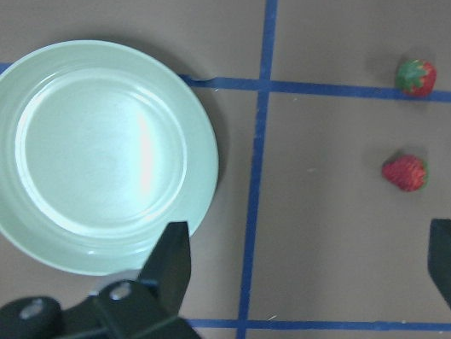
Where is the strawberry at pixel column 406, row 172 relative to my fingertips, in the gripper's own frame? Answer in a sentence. Move the gripper 3.7 inches to the right, 1.3 inches down and 7.2 inches forward.
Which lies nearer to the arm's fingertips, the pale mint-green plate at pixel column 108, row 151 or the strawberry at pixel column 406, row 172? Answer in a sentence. The strawberry is nearer.
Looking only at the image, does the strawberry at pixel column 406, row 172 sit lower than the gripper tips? No.
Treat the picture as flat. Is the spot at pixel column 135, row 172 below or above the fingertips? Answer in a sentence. In the picture, the spot at pixel column 135, row 172 is above the fingertips.
